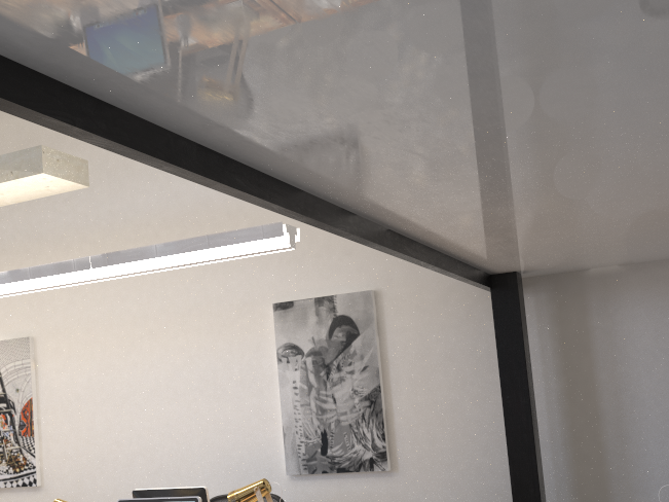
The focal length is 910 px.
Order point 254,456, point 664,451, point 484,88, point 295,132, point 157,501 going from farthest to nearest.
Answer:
point 254,456
point 664,451
point 157,501
point 295,132
point 484,88

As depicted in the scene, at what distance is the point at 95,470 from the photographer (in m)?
6.75

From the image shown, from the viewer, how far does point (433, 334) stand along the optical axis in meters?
5.91

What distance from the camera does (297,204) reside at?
9.45 feet

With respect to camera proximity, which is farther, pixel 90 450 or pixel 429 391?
pixel 90 450

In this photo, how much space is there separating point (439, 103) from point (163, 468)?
195 inches

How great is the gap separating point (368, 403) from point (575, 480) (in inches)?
53.5

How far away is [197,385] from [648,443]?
9.94 feet

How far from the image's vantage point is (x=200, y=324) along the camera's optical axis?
6.56m

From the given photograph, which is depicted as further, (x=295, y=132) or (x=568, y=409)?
(x=568, y=409)

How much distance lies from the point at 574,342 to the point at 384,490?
1530 millimetres

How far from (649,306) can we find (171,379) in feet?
10.8

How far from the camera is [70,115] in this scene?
6.04ft

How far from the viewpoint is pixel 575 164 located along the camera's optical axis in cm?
295

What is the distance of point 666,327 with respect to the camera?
213 inches

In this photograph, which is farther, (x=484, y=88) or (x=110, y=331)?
(x=110, y=331)

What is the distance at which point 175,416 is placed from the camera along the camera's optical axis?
6.55 metres

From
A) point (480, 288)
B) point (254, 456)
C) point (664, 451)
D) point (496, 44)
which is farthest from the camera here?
point (254, 456)

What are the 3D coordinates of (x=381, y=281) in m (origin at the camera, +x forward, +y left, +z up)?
(6.09, -0.31, -0.20)

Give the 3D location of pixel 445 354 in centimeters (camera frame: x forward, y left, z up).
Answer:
(586, -71, -66)

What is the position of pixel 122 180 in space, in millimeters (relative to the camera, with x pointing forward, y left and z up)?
(6971, 1631, 543)

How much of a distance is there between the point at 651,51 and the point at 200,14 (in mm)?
996

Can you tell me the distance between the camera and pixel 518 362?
532 centimetres
